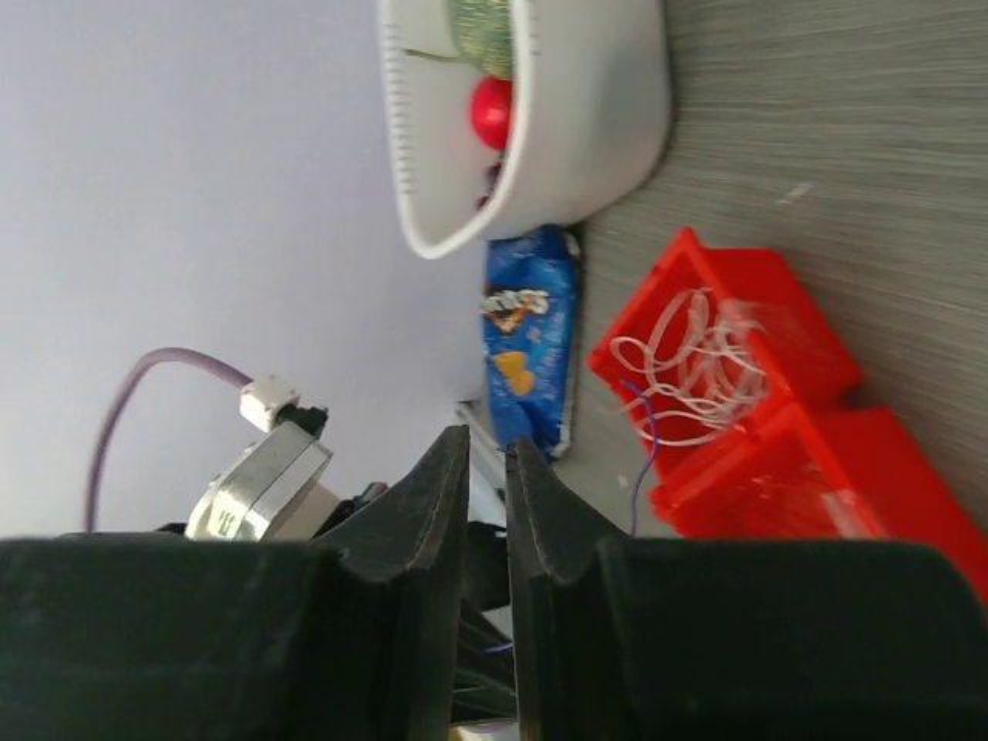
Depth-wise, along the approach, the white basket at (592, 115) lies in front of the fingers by 0.315 m.
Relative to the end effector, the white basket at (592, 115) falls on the right.
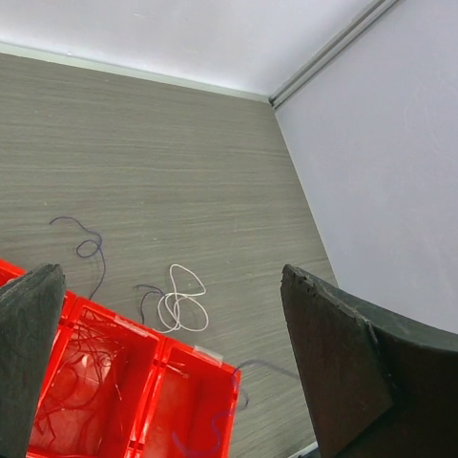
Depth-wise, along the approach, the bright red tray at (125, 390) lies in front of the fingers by 0.060 m.
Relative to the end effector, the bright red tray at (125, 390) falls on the left.
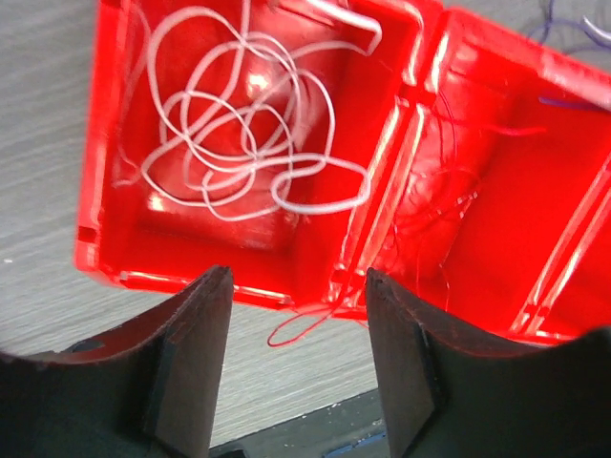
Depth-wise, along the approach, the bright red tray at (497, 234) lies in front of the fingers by 0.071 m.
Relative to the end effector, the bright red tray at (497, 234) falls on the right.
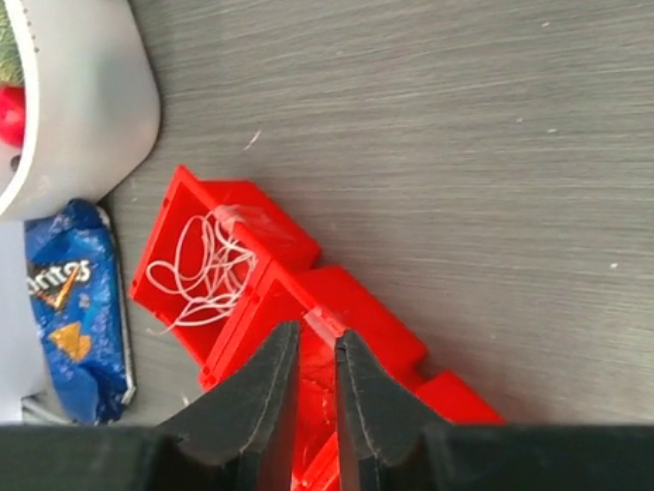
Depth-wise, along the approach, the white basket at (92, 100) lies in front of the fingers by 0.339 m.
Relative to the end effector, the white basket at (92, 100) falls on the left.
